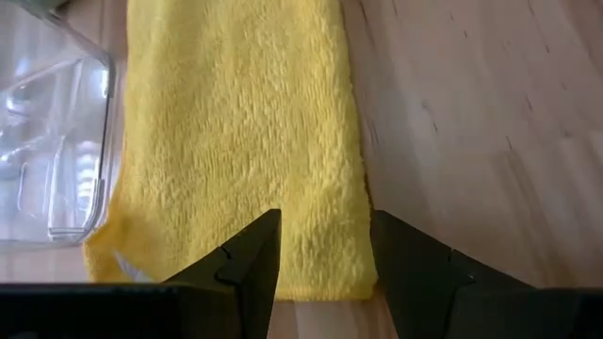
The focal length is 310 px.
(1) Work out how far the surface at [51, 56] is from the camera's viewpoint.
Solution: 27.0 centimetres
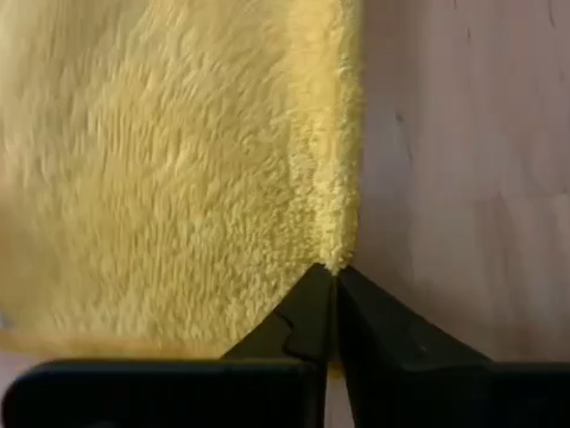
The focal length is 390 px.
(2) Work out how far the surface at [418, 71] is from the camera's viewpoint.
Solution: 11.2 centimetres
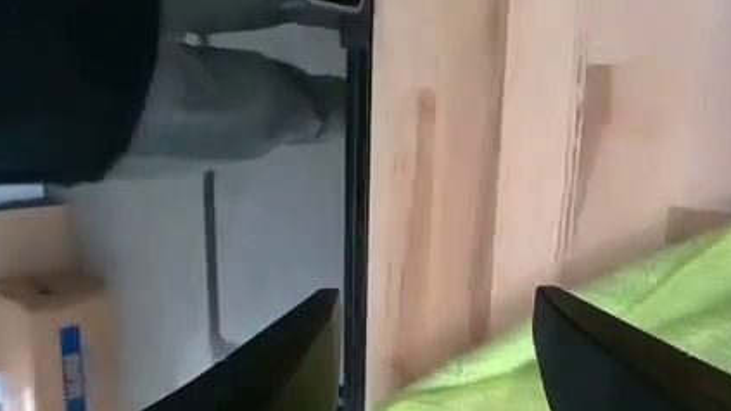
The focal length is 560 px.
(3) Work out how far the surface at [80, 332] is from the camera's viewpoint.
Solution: 182.4 centimetres
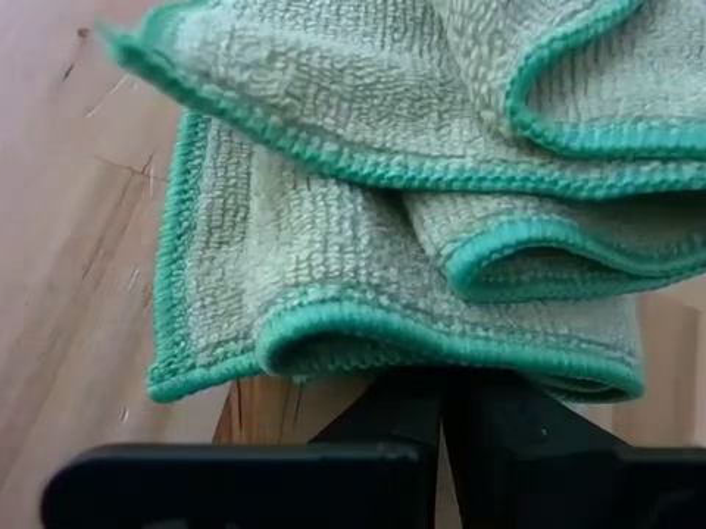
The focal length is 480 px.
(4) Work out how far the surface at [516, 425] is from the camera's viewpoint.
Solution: 6.0 centimetres
